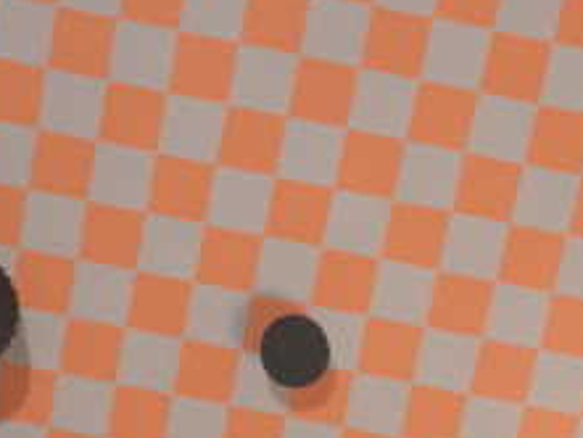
please estimate depth for the surface at <531, 93>
1: 110.2 in
2: 15.9 in
3: 57.8 in
4: 30.3 in

2

Along the viewing direction, how far away is the cap @ <294, 352>?
1: 15.7 in
2: 8.5 in

1

How far is it from the cap @ <294, 352> over to the surface at <325, 11>?
1: 4.9 in
2: 2.5 in

1

Tell me how far into the scene the surface at <568, 352> sits, measured from the camera.
1: 16.3 in
2: 9.1 in

1

How far from the camera would you say the surface at <170, 48> is?
1: 15.7 in
2: 29.9 in

1

Range to the surface at <325, 11>?
1: 15.7 in
2: 8.3 in
3: 4.4 in
4: 29.7 in

1

What is the distance between the surface at <170, 48> and the surface at <568, 352>, measured point to point?
1: 1.4 in
2: 2.5 in
3: 4.3 in
4: 7.4 in

4

